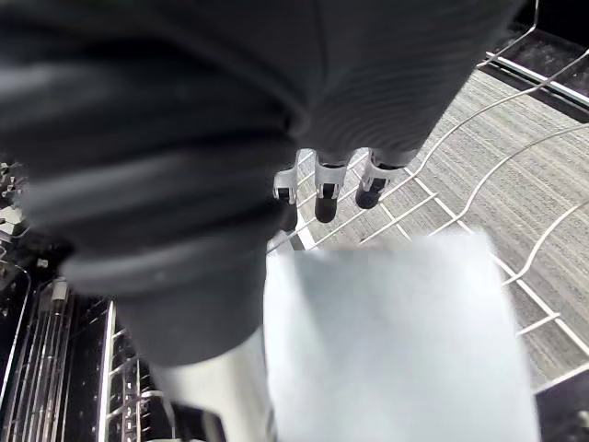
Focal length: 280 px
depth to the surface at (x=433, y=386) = 96 millimeters
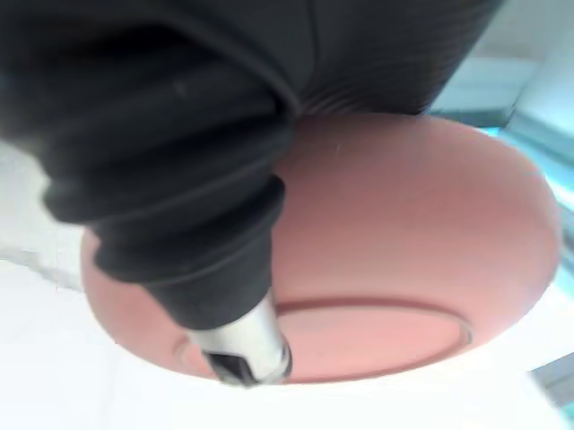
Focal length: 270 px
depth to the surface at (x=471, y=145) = 84 millimeters
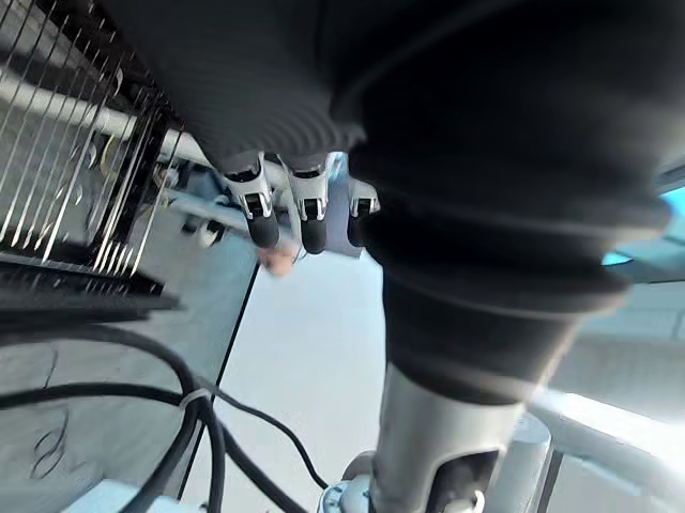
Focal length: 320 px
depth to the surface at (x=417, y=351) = 68 millimeters
